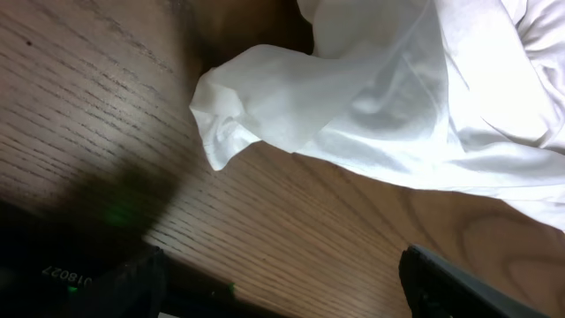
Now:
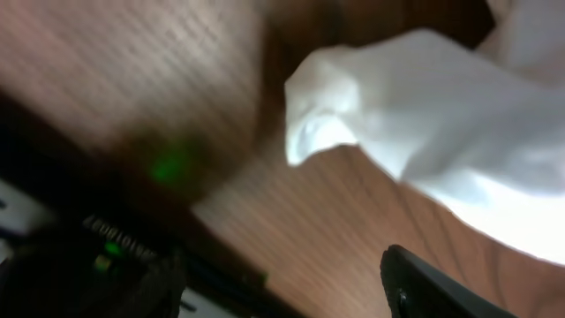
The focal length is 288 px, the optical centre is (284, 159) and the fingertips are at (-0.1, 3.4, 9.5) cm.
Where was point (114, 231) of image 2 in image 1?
[74, 275]
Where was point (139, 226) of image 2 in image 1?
[99, 267]
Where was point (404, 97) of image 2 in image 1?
[266, 91]
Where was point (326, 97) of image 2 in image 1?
[221, 108]
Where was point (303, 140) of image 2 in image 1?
[218, 147]
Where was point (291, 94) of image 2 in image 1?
[196, 113]
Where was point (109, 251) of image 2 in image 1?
[73, 294]
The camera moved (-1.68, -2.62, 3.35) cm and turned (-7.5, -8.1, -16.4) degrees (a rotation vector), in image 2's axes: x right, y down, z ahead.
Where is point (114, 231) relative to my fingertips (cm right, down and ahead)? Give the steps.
In image 1: (74, 275)
Lens distortion: small
Corrected for the turn = (74, 275) rotated by (7.5, 8.1, 16.4) degrees = (120, 175)
Shift in y = 175 - 231 = -56 px
Pixels from centre = 175 - 159 = 16 px
Depth = (focal length · move down - pixels from centre · move ahead) / shift = (288 · (-2.62) - 16 · 3.35) / (-56) = (-754.56 - 53.6) / (-56) = -808.16 / (-56) = 14.4 cm
Right of the camera = (x - centre x) · depth / focal length = (114 - 284) · 14.4 / 288 = -8.5 cm
Down from the camera = (y - centre y) · depth / focal length = (231 - 159) · 14.4 / 288 = 3.6 cm
From the fingertips = (right, down, depth) - fingertips = (-8.5, 3.6, 14.4) - (-0.1, 3.4, 9.5) = (-8.4, 0.2, 4.9) cm
Between the fingers? no
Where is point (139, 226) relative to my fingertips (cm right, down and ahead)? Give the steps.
In image 1: (99, 267)
Lens distortion: small
Corrected for the turn = (99, 267) rotated by (7.5, 8.1, 16.4) degrees = (141, 175)
Shift in y = 175 - 226 = -51 px
Pixels from centre = 175 - 159 = 16 px
Depth = (focal length · move down - pixels from centre · move ahead) / shift = (288 · (-2.62) - 16 · 3.35) / (-51) = (-754.56 - 53.6) / (-51) = -808.16 / (-51) = 15.8 cm
Right of the camera = (x - centre x) · depth / focal length = (139 - 284) · 15.8 / 288 = -8.0 cm
Down from the camera = (y - centre y) · depth / focal length = (226 - 159) · 15.8 / 288 = 3.7 cm
From the fingertips = (right, down, depth) - fingertips = (-8.0, 3.7, 15.8) - (-0.1, 3.4, 9.5) = (-7.9, 0.3, 6.3) cm
Between the fingers? no
